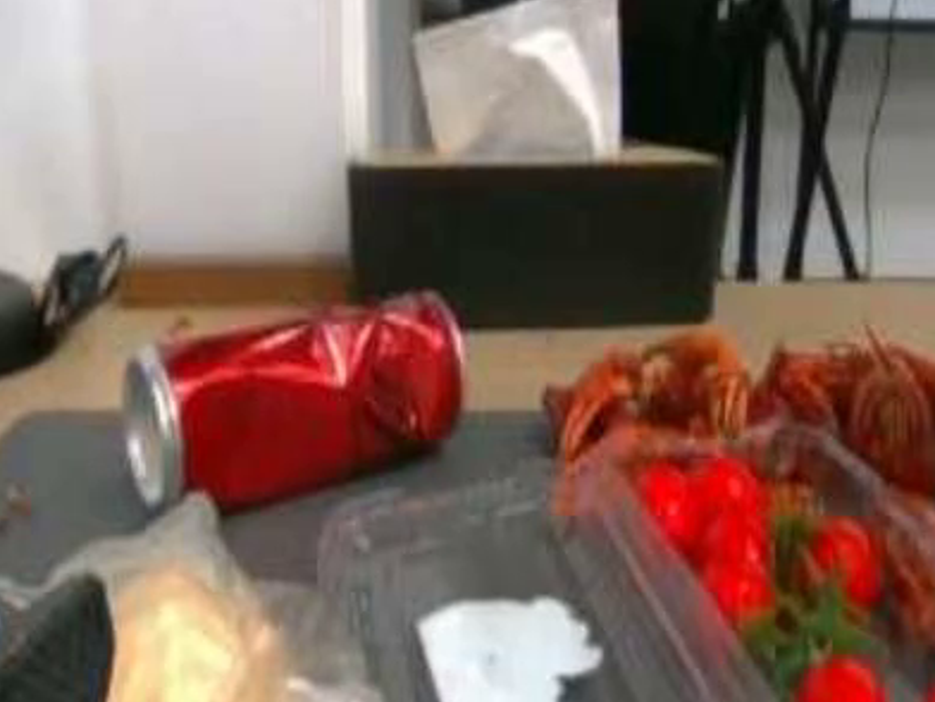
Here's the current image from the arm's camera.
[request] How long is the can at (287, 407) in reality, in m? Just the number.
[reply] 0.147
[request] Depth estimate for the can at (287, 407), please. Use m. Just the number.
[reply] 0.487
